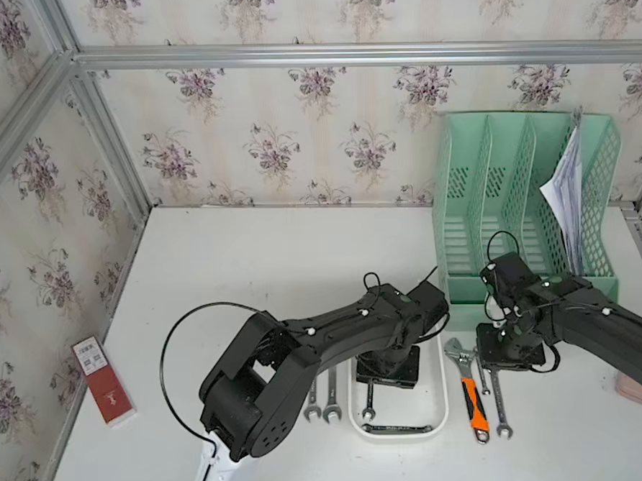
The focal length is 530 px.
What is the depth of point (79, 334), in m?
0.99
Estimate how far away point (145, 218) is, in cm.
122.4
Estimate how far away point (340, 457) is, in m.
0.88
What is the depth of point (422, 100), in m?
1.08
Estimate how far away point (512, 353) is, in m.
0.78
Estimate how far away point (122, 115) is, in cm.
108.2
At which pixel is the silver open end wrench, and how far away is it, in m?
(504, 427), 0.894 m
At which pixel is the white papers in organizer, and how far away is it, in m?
(563, 188), 0.883 m
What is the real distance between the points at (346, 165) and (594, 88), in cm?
54.2
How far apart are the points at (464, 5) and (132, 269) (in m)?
0.85
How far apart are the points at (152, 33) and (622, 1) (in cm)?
84.4
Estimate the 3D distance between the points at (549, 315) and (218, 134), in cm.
80.9
